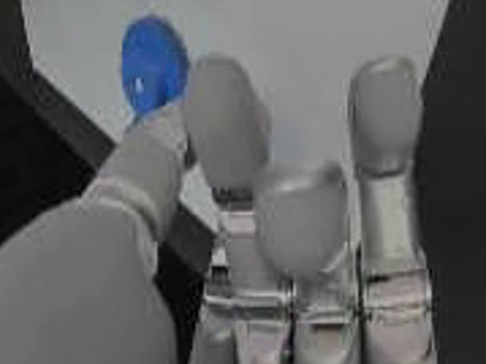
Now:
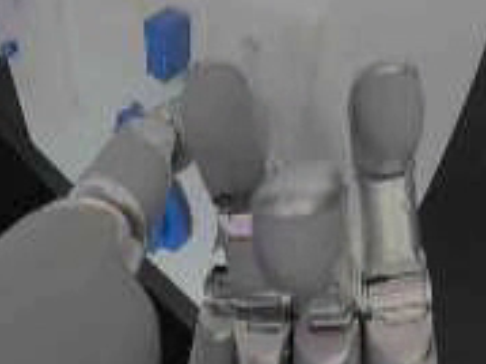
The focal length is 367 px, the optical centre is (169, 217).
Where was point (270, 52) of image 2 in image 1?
out of view
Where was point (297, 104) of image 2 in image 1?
out of view
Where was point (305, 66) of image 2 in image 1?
out of view
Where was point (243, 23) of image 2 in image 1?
out of view
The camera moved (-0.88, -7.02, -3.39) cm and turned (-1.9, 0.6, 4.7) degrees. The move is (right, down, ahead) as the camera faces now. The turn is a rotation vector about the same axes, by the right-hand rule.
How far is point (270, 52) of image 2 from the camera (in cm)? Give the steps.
Match in image 1: out of view, so can't triangulate
Depth ≈ 12.9 cm
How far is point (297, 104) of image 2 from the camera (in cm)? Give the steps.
Match in image 1: out of view, so can't triangulate
Depth ≈ 13.2 cm
